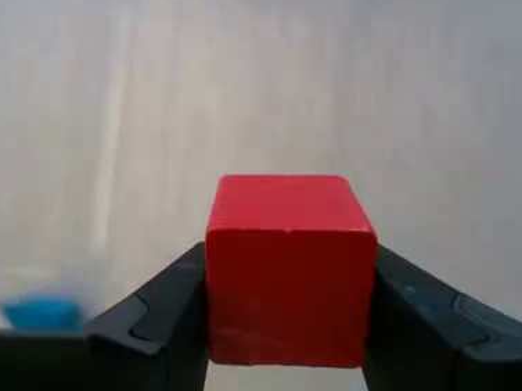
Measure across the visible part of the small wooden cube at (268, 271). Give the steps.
Physical size ~ 2.9 cm
Endpoints: (207, 271), (374, 271)
Size in the image = 374 - 207 = 167 px
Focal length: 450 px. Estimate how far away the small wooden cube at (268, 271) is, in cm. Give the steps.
Depth = focal length * physical size / size in the image = 450 * 2.9 / 167 = 7.8 cm
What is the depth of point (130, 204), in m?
0.23
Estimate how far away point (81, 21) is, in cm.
23.8
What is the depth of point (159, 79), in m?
0.23
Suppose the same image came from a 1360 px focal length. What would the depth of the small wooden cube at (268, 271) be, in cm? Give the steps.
Depth = focal length * physical size / size in the image = 1360 * 2.9 / 167 = 23.6 cm
